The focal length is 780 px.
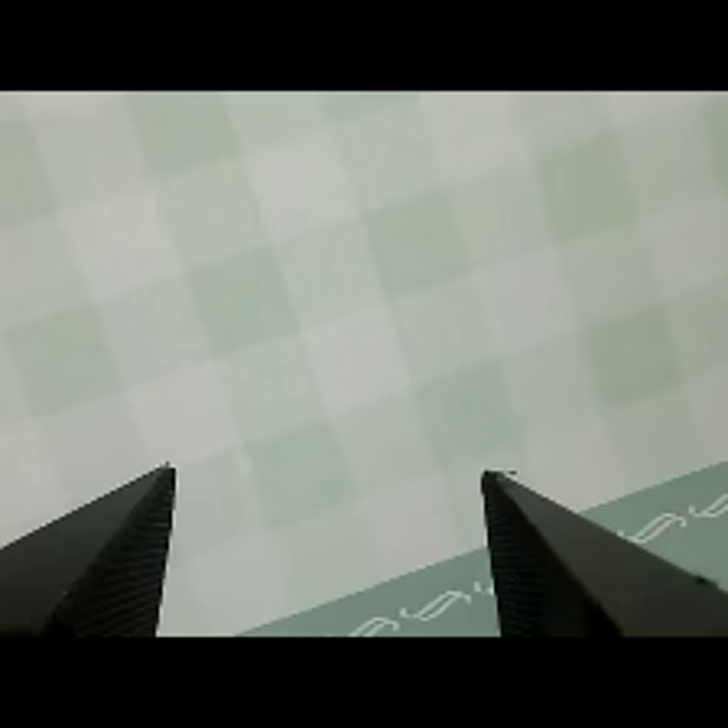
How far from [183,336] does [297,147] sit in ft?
0.304

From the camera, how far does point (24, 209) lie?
0.319 m

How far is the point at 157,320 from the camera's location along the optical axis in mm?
328

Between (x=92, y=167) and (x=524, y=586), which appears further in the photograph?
(x=92, y=167)

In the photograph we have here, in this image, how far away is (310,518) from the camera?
340 mm

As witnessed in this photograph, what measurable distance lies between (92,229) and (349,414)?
0.132 meters

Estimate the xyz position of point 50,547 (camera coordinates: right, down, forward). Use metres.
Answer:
(-0.033, 0.020, 0.090)

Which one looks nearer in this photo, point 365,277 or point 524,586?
point 524,586

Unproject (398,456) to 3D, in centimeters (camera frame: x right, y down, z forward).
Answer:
(2.6, 3.5, 34.2)

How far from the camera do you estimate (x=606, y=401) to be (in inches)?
13.74

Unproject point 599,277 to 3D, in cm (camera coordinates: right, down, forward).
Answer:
(11.5, -4.4, 34.4)

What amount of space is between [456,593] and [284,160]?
0.204 m

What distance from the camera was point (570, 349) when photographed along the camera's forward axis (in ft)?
1.133

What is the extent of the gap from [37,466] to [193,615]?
9.2 cm

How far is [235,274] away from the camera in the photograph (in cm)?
32.9

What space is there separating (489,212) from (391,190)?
0.044m

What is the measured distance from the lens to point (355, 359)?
1.105ft

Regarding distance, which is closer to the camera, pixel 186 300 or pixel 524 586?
pixel 524 586

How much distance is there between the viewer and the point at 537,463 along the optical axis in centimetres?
34.8

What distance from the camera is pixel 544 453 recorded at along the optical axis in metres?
0.348

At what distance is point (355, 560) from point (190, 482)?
8.0cm
